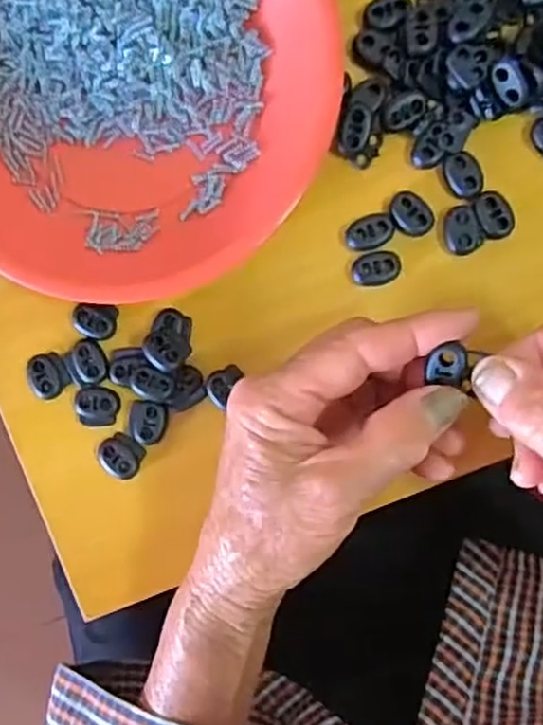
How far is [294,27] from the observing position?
336 millimetres

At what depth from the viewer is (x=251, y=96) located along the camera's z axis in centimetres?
34.8

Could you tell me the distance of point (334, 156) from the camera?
35.4cm

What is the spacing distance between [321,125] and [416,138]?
0.046 metres

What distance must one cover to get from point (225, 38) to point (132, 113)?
54mm

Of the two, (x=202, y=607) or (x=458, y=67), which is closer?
(x=202, y=607)

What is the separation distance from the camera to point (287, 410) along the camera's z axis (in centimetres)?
27.2

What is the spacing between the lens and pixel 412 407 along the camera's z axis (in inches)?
10.82

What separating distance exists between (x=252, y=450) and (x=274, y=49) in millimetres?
190

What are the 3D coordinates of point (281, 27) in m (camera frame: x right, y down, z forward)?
(0.003, -0.148, 0.342)

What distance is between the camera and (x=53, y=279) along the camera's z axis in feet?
1.067

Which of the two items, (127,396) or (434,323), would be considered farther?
(127,396)

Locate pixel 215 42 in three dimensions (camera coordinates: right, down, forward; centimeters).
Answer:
(-2.7, -14.4, 34.4)

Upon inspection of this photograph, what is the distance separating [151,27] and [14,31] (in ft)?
0.211

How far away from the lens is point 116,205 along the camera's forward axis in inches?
13.66

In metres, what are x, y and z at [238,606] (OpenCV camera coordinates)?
(-0.014, 0.099, 0.282)

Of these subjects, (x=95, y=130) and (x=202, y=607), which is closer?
(x=202, y=607)

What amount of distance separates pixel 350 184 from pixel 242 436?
0.470 feet

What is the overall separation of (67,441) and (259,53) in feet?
0.660

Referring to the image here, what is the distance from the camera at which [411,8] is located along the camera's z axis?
343 mm

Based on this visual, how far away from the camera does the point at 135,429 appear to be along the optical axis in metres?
0.336
